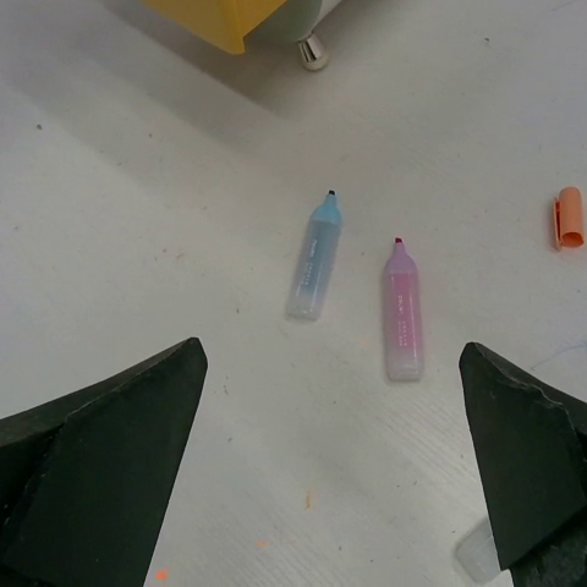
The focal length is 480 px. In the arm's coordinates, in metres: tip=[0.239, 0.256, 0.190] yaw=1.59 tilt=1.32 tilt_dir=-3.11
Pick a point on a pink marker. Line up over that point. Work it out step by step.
Pink marker: pixel (404, 312)
Spot straight below the gripper: (359, 441)
Error right in the picture ≈ 0.031 m
Error up in the picture ≈ 0.082 m
Picture right, in the arm's axes = (cos(yaw), sin(yaw)) = (cos(1.59), sin(1.59)) = (-0.019, 1.000)
Picture up, in the arm's axes = (-sin(yaw), cos(yaw)) = (-1.000, -0.019)
Move = error right × picture right + error up × picture up = 0.031 × (-0.019, 1.000) + 0.082 × (-1.000, -0.019) = (-0.083, 0.029) m
New position = tip + move = (0.239, 0.256) + (-0.083, 0.029) = (0.156, 0.285) m
Length of the move = √((-0.083)² + 0.029²) = 0.088 m
Lined up already (within 0.02 m)? 0.088 ≥ 0.02, so no
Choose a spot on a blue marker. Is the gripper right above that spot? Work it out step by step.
Blue marker: pixel (312, 259)
Spot straight below the gripper: (359, 441)
Error right in the picture ≈ -0.033 m
Error up in the picture ≈ 0.123 m
Picture right, in the arm's axes = (cos(yaw), sin(yaw)) = (cos(1.59), sin(1.59)) = (-0.019, 1.000)
Picture up, in the arm's axes = (-sin(yaw), cos(yaw)) = (-1.000, -0.019)
Move = error right × picture right + error up × picture up = -0.033 × (-0.019, 1.000) + 0.123 × (-1.000, -0.019) = (-0.122, -0.035) m
New position = tip + move = (0.239, 0.256) + (-0.122, -0.035) = (0.117, 0.221) m
Length of the move = √((-0.122)² + (-0.035)²) = 0.127 m
Lined up (within 0.02 m)? 0.127 ≥ 0.02, so no
